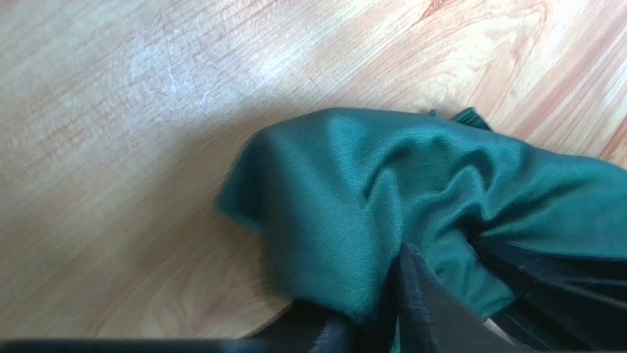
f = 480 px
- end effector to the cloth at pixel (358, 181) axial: 0.4 inches
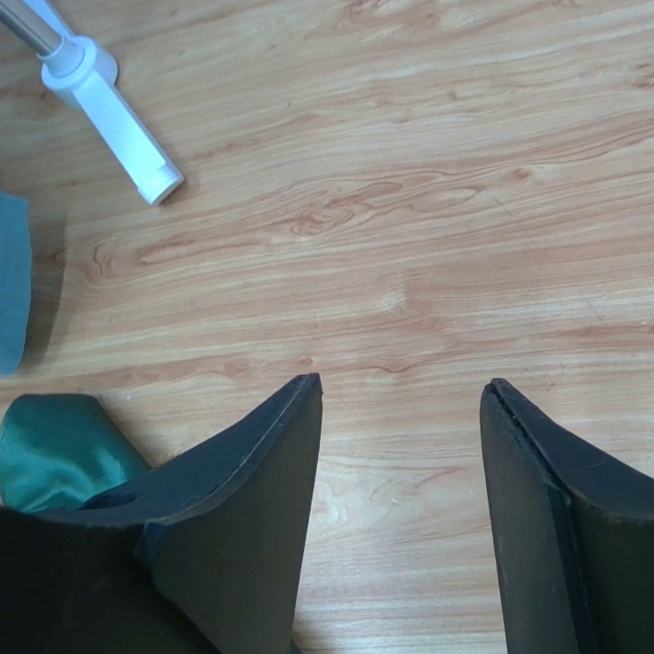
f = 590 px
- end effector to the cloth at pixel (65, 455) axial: 3.2 inches
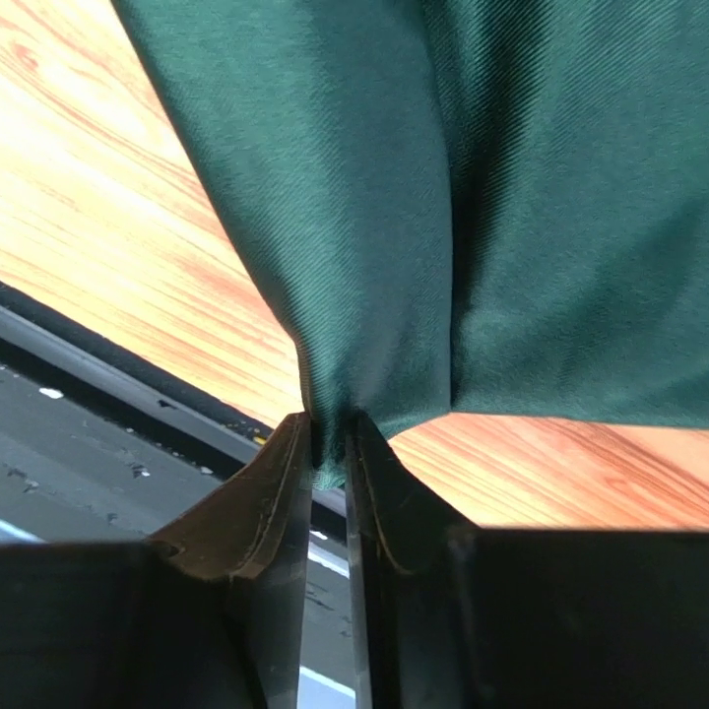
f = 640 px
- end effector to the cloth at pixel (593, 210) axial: 0.7 inches
